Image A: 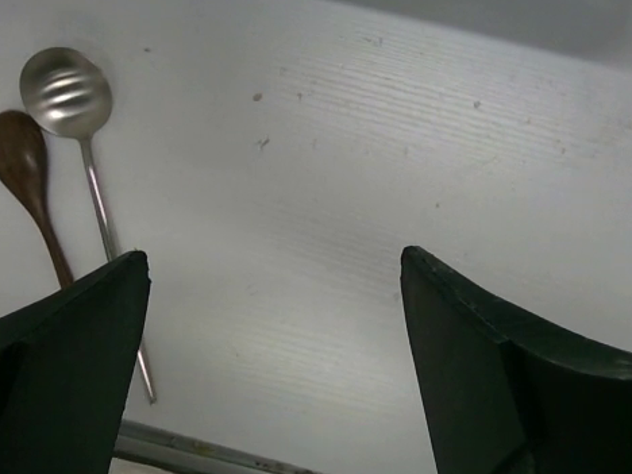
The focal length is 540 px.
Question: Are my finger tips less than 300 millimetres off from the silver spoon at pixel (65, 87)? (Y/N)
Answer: Y

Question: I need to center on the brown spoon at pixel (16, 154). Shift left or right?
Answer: left

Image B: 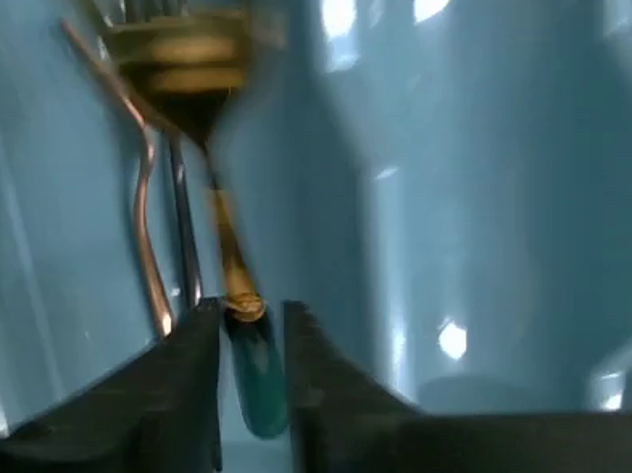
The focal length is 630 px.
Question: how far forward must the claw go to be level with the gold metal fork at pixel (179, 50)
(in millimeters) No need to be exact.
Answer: 109 millimetres

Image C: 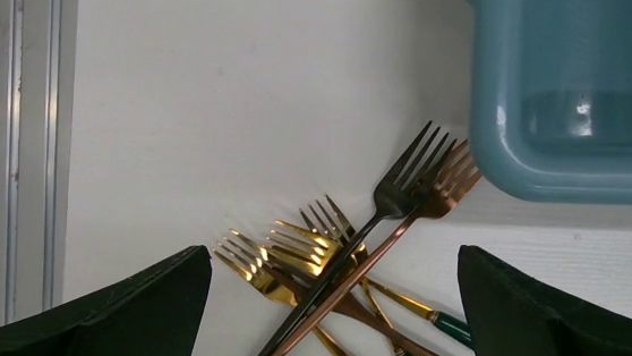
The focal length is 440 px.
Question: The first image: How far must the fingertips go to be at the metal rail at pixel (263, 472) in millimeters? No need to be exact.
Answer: 229 millimetres

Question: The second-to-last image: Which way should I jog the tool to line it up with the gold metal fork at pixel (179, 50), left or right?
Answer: left

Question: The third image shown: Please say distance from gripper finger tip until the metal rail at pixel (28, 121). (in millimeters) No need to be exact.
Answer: 293 millimetres

